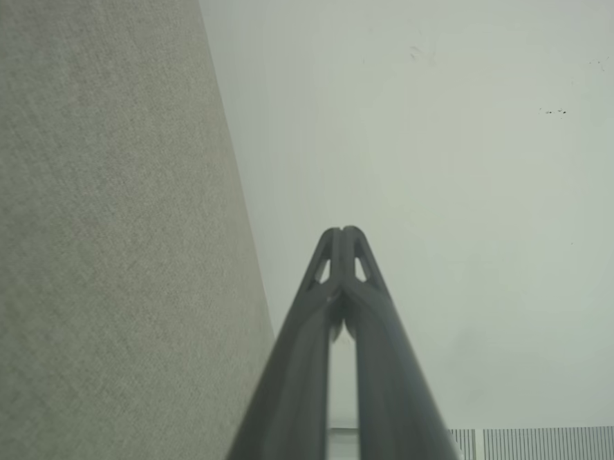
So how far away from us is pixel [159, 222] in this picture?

Approximately 25.4 centimeters

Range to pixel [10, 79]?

Approximately 14.8 centimeters

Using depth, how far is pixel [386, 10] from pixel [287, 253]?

Approximately 50.6 centimeters

